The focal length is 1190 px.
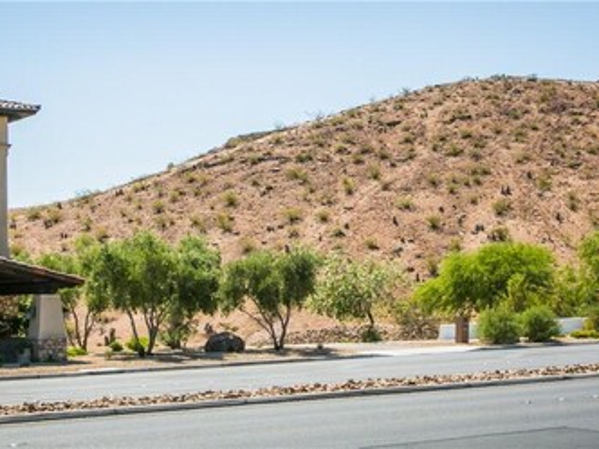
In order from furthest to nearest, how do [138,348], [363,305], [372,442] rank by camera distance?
[363,305], [138,348], [372,442]

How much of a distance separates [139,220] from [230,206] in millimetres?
6131

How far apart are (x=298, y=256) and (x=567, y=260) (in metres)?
29.0

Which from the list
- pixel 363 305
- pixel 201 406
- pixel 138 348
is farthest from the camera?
pixel 363 305

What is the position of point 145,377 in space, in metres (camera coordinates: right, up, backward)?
(-4.05, -4.02, -31.21)

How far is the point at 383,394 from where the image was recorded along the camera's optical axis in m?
21.8

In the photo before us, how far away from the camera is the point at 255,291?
43.9m

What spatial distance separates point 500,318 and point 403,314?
12.3 metres

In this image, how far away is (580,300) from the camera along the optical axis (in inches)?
2321

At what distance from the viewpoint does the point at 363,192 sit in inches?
3141

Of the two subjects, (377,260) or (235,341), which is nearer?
(235,341)

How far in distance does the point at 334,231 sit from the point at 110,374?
3991cm

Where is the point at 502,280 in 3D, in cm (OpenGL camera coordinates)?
(919, -253, -5421)

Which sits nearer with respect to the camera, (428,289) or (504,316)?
(504,316)

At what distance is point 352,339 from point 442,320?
613cm

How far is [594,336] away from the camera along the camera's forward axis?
47.3 metres

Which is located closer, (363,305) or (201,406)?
(201,406)

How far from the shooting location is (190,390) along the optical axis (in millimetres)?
24089

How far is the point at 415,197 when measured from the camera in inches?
3087

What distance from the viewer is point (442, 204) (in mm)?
77369

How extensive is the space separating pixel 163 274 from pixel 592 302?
25719 millimetres

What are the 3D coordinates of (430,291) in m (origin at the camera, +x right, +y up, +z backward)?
(6.14, -3.14, -56.12)

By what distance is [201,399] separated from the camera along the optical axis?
20.4 meters
